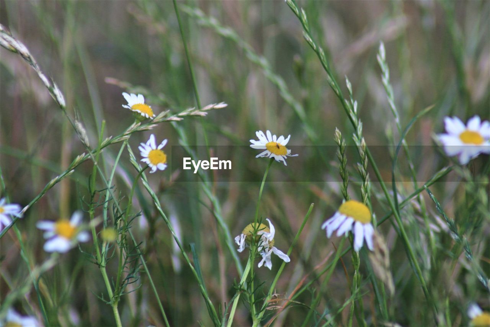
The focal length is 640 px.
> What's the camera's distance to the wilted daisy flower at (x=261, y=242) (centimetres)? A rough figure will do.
Approximately 25 cm.
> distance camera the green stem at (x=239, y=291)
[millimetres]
The depth is 239 mm.
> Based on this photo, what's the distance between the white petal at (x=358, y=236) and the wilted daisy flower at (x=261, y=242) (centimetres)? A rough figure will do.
Around 4 cm, point to point.
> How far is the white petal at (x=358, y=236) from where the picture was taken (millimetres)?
Close to 219 mm.
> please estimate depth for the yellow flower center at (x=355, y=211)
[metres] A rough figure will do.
About 0.22 m from the camera.
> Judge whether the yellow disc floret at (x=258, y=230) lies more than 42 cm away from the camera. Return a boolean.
False
